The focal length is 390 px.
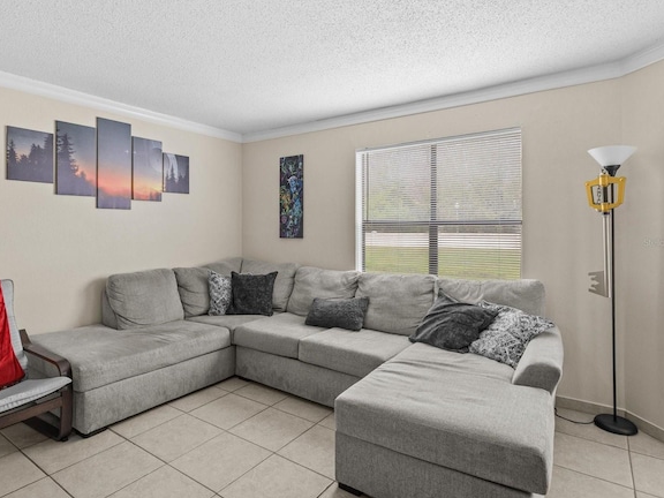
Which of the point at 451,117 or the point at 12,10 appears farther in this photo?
the point at 451,117

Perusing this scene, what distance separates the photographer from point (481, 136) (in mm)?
3468

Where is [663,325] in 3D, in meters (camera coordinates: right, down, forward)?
(2.21, 0.51, 2.70)

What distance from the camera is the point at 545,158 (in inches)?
126

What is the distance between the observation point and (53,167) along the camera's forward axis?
3308 mm

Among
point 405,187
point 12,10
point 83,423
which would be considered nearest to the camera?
point 12,10

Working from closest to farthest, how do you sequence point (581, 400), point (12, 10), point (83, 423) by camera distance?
1. point (12, 10)
2. point (83, 423)
3. point (581, 400)

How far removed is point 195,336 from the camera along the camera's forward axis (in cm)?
336

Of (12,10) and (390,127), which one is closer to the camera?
(12,10)

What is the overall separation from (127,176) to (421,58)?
297cm

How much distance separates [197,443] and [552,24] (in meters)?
3.40

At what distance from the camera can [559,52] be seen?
107 inches

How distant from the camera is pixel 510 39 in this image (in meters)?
2.52

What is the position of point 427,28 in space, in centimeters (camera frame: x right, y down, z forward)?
(57, -133, 235)

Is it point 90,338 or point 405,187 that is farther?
point 405,187

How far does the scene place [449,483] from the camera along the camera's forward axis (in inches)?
69.8

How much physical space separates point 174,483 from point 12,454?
1.13m

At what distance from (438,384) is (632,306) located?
1.73 meters

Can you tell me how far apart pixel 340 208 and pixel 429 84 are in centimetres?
156

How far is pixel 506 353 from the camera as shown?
2.60 metres

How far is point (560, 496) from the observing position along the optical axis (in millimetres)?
2099

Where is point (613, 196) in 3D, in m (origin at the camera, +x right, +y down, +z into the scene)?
(1.91, -0.36, 2.72)

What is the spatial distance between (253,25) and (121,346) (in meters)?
2.46
